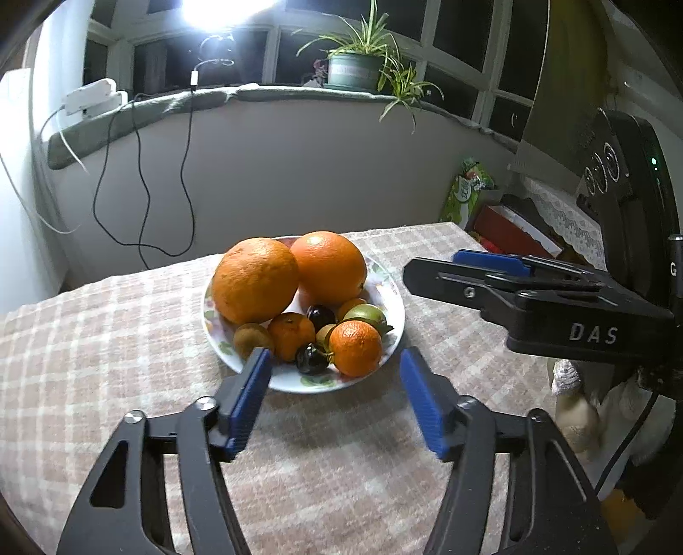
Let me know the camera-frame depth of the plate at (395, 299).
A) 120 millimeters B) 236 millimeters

B

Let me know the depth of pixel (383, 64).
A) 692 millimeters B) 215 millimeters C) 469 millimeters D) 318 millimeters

C

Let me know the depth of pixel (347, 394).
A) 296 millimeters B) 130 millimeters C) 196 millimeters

C

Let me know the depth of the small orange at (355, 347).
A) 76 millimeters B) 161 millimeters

B

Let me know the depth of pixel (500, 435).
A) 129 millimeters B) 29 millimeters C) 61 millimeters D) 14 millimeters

C

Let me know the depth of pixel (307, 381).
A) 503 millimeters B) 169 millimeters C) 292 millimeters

B

